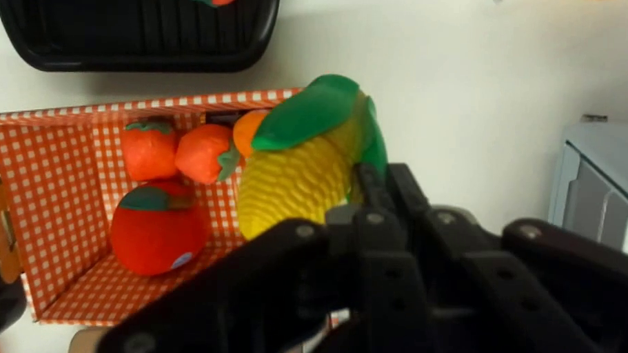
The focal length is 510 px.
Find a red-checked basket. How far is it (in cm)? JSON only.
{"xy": [54, 147], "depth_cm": 43.6}
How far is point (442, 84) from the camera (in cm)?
40.6
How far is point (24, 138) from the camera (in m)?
0.406
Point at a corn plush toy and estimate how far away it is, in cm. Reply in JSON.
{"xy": [318, 135], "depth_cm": 17.6}
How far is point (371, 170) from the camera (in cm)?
15.9
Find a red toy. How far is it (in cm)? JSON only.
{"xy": [159, 236], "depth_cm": 40.4}
